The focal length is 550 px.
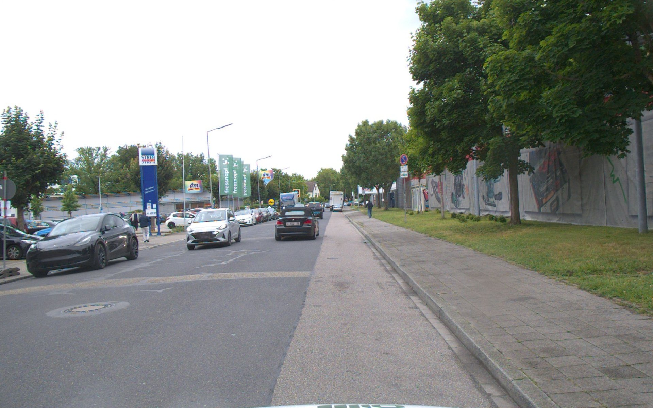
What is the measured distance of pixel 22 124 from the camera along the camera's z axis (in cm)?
2580

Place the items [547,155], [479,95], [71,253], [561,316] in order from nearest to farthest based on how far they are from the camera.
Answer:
[561,316] → [71,253] → [479,95] → [547,155]

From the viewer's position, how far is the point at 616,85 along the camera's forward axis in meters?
11.6

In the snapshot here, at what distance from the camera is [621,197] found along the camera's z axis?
55.8 feet

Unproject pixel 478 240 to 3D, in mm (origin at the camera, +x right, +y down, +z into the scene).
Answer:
(4345, 1119, 16240)

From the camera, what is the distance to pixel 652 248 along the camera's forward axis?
1058cm

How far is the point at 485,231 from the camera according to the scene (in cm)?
1924

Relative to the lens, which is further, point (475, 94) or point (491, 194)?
point (491, 194)

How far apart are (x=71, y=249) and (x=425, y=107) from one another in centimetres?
1265

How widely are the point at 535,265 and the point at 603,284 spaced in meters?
2.51

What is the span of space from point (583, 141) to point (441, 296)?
539cm

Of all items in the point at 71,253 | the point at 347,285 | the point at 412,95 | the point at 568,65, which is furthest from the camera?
the point at 412,95

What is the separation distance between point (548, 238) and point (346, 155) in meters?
50.0

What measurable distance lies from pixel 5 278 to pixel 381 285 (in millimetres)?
11886

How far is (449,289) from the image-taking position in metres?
8.72

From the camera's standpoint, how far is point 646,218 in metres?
14.3

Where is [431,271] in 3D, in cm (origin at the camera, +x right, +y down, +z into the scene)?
(200, 134, 1099)

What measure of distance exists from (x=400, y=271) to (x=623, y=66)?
6027 millimetres

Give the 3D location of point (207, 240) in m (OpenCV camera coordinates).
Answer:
(-4.90, 1.48, 21.69)

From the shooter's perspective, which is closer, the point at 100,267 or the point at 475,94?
the point at 100,267

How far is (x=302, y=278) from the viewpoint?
1106cm

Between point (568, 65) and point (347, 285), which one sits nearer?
point (347, 285)

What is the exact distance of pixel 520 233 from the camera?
54.8 ft
